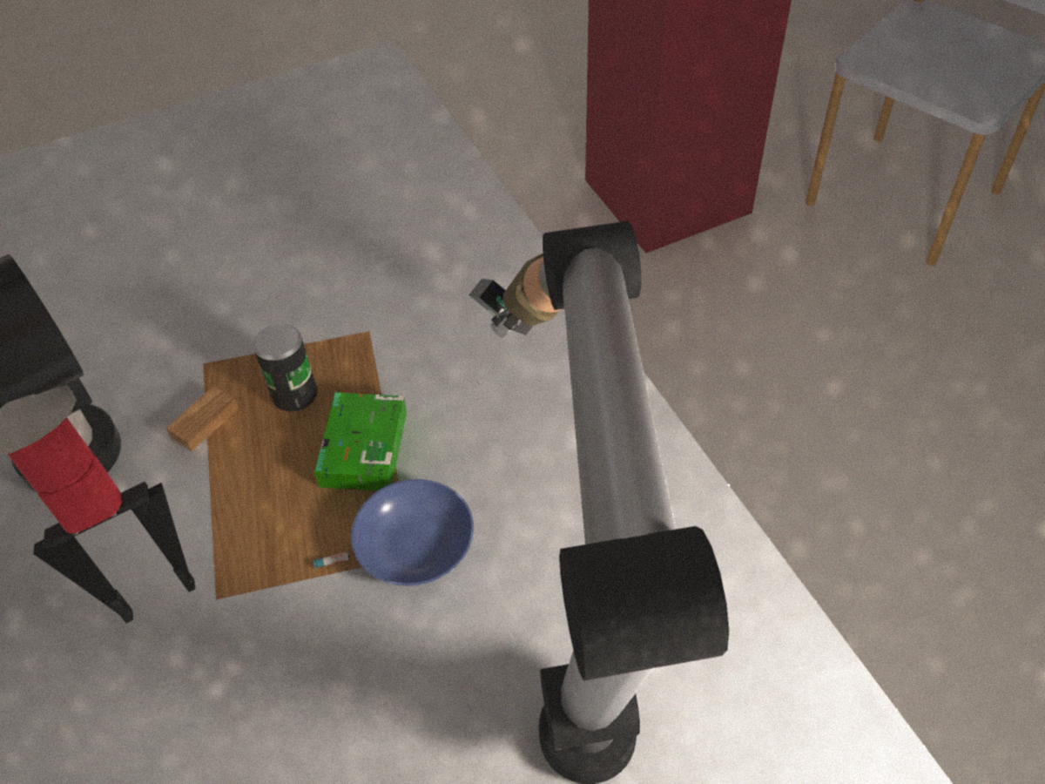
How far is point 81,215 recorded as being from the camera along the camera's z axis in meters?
1.756

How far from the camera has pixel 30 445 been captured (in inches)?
31.43

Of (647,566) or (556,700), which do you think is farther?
(556,700)

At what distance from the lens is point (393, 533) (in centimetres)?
133.7

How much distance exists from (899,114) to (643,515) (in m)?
2.909

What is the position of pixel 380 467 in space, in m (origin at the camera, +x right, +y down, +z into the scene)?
(-0.187, 0.100, 1.362)

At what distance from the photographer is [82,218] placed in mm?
1752

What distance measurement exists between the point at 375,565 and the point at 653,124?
1598 millimetres

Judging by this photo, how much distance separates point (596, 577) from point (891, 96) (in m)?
2.274

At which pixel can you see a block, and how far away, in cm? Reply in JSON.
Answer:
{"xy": [202, 418], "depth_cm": 144.3}

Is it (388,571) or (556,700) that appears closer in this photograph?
(556,700)

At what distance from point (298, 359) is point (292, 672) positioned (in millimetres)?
417

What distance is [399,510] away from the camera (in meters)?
1.350

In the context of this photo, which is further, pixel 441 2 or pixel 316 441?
pixel 441 2

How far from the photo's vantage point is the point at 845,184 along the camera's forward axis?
3.014 meters

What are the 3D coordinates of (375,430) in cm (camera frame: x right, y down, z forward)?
(-19.9, 5.3, 140.0)

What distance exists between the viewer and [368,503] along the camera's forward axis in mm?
1328

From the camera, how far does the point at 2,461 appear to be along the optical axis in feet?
4.712

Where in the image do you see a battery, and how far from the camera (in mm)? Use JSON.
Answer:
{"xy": [331, 559], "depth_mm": 1309}
